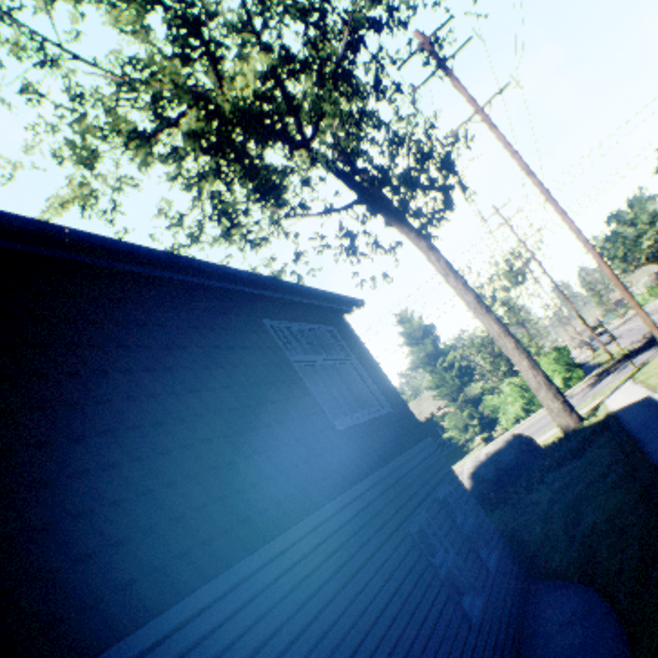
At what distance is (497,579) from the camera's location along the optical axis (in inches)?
377

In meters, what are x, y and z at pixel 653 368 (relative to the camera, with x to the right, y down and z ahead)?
(10.89, 1.38, 18.76)

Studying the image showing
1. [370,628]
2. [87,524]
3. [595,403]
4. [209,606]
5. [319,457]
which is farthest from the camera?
[595,403]

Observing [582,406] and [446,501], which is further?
[582,406]

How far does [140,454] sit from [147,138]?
680 inches

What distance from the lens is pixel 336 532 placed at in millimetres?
6485

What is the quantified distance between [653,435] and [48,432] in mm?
10232

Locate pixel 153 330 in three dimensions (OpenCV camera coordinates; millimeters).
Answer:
(-1871, 53, 6374)

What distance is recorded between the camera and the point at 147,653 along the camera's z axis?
3662 millimetres

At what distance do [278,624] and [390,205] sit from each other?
1864 centimetres

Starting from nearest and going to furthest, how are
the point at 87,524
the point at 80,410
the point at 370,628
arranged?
the point at 87,524 → the point at 80,410 → the point at 370,628

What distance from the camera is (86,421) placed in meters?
4.69

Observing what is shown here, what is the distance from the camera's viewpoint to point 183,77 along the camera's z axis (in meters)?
17.7

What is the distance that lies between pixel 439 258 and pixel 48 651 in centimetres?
1843

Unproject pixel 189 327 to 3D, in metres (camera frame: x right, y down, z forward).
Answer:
(-1.65, 0.01, 7.05)

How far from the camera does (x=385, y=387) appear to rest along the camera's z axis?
11799 millimetres

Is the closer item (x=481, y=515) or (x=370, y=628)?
(x=370, y=628)

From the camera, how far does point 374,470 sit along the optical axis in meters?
8.52

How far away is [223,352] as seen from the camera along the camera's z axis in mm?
7299

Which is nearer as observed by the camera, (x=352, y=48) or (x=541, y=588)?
(x=541, y=588)

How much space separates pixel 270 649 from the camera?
448 cm

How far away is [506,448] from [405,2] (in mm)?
13980

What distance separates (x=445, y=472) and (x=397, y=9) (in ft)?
50.9
